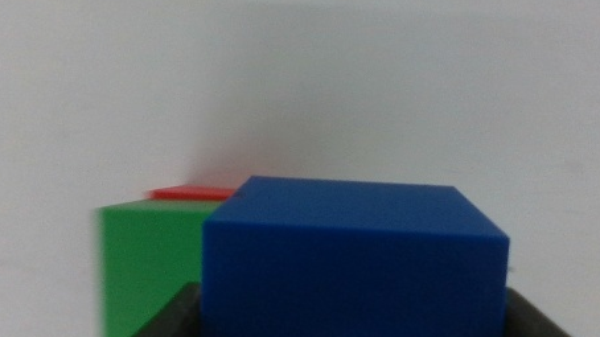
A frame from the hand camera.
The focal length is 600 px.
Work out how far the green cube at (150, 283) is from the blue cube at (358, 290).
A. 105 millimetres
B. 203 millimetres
A
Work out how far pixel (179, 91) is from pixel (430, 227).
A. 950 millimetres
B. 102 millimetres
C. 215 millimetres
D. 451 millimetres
C
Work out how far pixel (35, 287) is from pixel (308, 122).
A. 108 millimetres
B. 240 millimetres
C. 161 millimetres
C
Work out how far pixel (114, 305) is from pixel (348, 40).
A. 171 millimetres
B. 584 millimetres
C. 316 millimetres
A
